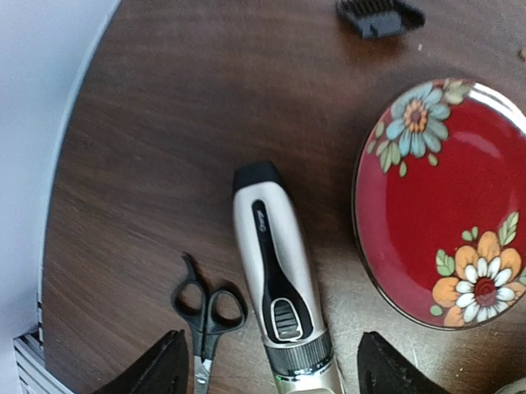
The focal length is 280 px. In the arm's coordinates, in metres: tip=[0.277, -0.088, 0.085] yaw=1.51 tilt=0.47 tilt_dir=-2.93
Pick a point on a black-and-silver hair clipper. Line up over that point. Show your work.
Black-and-silver hair clipper: pixel (283, 289)
Where the gripper would land: (283, 313)
Offset right in the image ≈ -0.001 m
Offset up in the image ≈ 0.013 m
Image right, in the arm's axes = (cos(yaw), sin(yaw)) = (cos(1.51), sin(1.51)) = (0.061, 0.998)
Image up, in the arm's axes = (-sin(yaw), cos(yaw)) = (-0.998, 0.061)
Move = offset right × image right + offset up × image up = -0.001 × (0.061, 0.998) + 0.013 × (-0.998, 0.061) = (-0.013, 0.000) m
New position = tip + move = (0.277, -0.088) + (-0.013, 0.000) = (0.264, -0.088) m
Length of the move = √((-0.013)² + 0.000²) = 0.013 m
Lined up before moving (within 0.02 m)? 0.013 < 0.02, so yes
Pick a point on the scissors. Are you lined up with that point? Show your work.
Scissors: pixel (207, 324)
Where the gripper would land: (283, 313)
Offset right in the image ≈ -0.056 m
Offset up in the image ≈ -0.027 m
Image right, in the arm's axes = (cos(yaw), sin(yaw)) = (cos(1.51), sin(1.51)) = (0.061, 0.998)
Image up, in the arm's axes = (-sin(yaw), cos(yaw)) = (-0.998, 0.061)
Move = offset right × image right + offset up × image up = -0.056 × (0.061, 0.998) + (-0.027) × (-0.998, 0.061) = (0.024, -0.058) m
New position = tip + move = (0.277, -0.088) + (0.024, -0.058) = (0.301, -0.146) m
Length of the move = √(0.024² + (-0.058)²) = 0.063 m
Lined up (within 0.02 m)? 0.063 ≥ 0.02, so no
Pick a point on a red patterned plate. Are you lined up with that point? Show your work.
Red patterned plate: pixel (440, 185)
Where the gripper would land: (283, 313)
Offset right in the image ≈ 0.095 m
Offset up in the image ≈ 0.068 m
Image right, in the arm's axes = (cos(yaw), sin(yaw)) = (cos(1.51), sin(1.51)) = (0.061, 0.998)
Image up, in the arm's axes = (-sin(yaw), cos(yaw)) = (-0.998, 0.061)
Move = offset right × image right + offset up × image up = 0.095 × (0.061, 0.998) + 0.068 × (-0.998, 0.061) = (-0.062, 0.099) m
New position = tip + move = (0.277, -0.088) + (-0.062, 0.099) = (0.215, 0.011) m
Length of the move = √((-0.062)² + 0.099²) = 0.117 m
Lined up (within 0.02 m)? 0.117 ≥ 0.02, so no
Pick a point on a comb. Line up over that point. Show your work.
Comb: pixel (376, 18)
Where the gripper would land: (283, 313)
Offset right in the image ≈ 0.061 m
Offset up in the image ≈ 0.182 m
Image right, in the arm's axes = (cos(yaw), sin(yaw)) = (cos(1.51), sin(1.51)) = (0.061, 0.998)
Image up, in the arm's axes = (-sin(yaw), cos(yaw)) = (-0.998, 0.061)
Move = offset right × image right + offset up × image up = 0.061 × (0.061, 0.998) + 0.182 × (-0.998, 0.061) = (-0.178, 0.072) m
New position = tip + move = (0.277, -0.088) + (-0.178, 0.072) = (0.099, -0.016) m
Length of the move = √((-0.178)² + 0.072²) = 0.192 m
Lined up before moving (within 0.02 m)? 0.192 ≥ 0.02, so no
